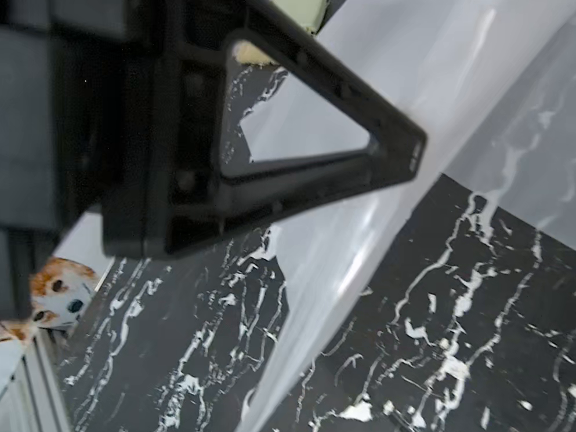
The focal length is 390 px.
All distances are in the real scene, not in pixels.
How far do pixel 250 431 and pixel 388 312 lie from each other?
0.453 feet

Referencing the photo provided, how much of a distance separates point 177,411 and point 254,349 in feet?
0.32

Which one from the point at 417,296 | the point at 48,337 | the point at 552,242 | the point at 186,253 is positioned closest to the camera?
the point at 186,253

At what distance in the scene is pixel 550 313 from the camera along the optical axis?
0.19 metres

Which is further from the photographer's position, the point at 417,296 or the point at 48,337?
the point at 48,337

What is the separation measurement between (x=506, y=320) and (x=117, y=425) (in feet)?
1.24

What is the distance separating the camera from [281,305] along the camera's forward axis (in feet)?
1.04

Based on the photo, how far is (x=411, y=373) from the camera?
228 millimetres

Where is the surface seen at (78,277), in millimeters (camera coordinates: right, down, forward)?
(-287, 83, 593)

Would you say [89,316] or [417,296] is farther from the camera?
[89,316]

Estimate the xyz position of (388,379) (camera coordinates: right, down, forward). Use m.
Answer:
(0.065, 0.098, 0.237)

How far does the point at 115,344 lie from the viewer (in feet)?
1.49

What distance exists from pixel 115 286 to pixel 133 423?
0.537 ft

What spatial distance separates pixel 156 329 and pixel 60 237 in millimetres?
365

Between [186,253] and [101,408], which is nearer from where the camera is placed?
[186,253]

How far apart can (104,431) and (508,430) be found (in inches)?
15.24

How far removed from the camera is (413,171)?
0.11 m

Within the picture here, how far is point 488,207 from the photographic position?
23.4 cm

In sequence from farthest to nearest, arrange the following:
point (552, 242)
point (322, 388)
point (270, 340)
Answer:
point (270, 340), point (322, 388), point (552, 242)

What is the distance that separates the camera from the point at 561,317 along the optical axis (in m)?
0.19

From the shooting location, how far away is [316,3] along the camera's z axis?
431 millimetres

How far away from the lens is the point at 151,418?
37.2 cm

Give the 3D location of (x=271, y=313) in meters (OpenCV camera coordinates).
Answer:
(-0.012, 0.076, 0.322)
